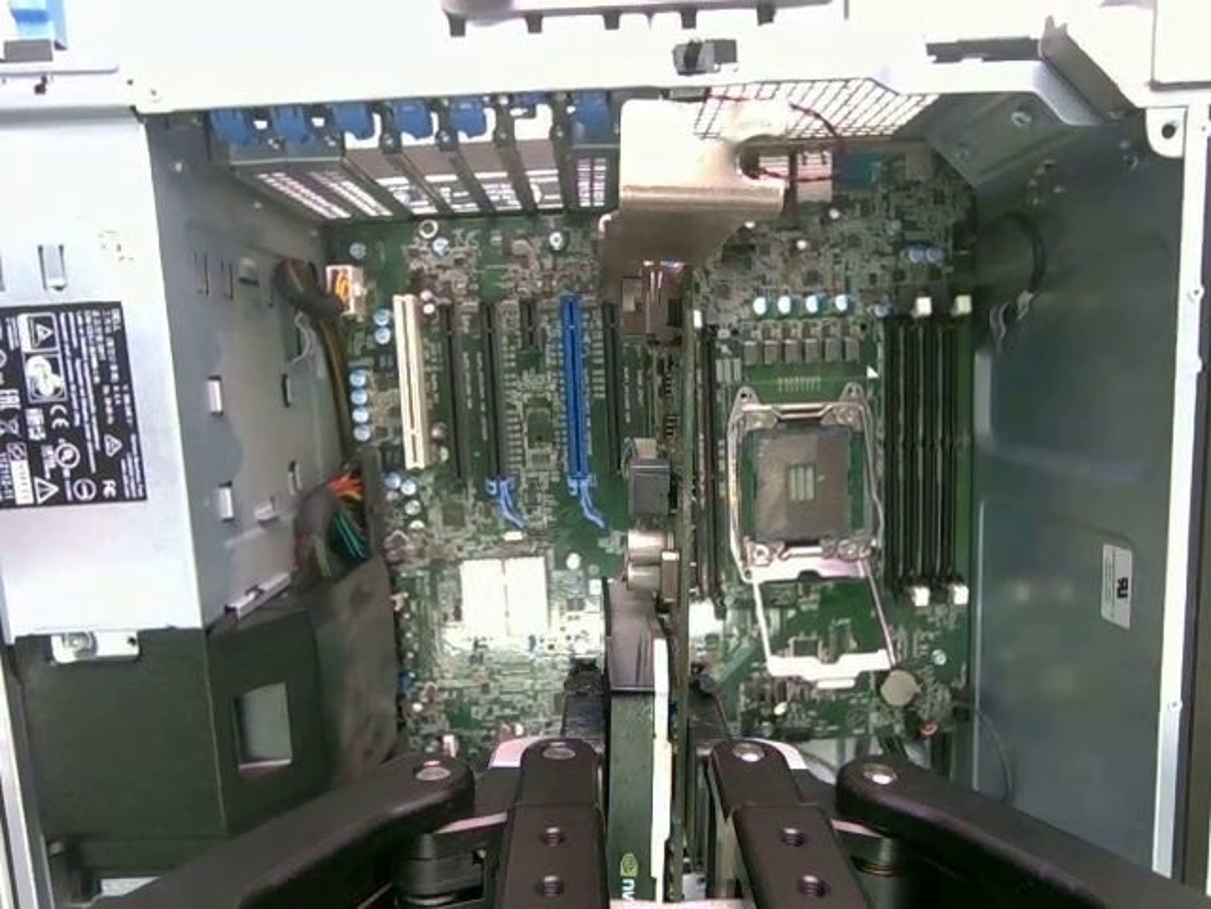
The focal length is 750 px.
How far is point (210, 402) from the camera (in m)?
0.260
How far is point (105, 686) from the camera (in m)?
0.247
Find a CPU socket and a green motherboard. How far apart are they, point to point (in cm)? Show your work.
CPU socket: pixel (801, 472), depth: about 38.6 cm
Green motherboard: pixel (436, 673), depth: about 39.8 cm
Offset across the image: about 22.0 cm
Depth offset = 39.8 - 38.6 = 1.2 cm
Straight-line distance = sqrt(offset across the image^2 + depth offset^2) = sqrt(22.0^2 + 1.2^2) = 22.0 cm
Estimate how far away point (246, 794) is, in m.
0.260
